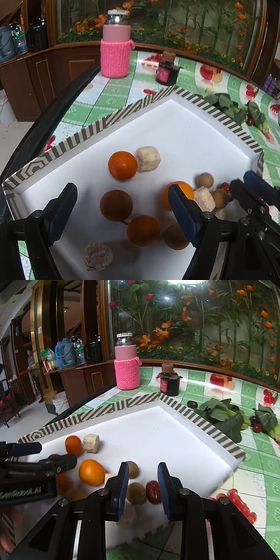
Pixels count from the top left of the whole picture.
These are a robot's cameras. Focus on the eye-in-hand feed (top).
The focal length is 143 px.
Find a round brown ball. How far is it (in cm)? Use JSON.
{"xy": [205, 180], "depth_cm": 15.2}
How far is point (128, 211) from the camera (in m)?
0.12
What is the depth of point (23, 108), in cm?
114.2
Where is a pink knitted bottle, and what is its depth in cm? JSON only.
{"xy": [115, 48], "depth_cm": 27.2}
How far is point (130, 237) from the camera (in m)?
0.11
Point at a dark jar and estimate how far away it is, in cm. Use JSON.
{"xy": [167, 72], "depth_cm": 30.8}
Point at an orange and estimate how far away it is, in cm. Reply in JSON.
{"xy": [122, 165], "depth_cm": 14.4}
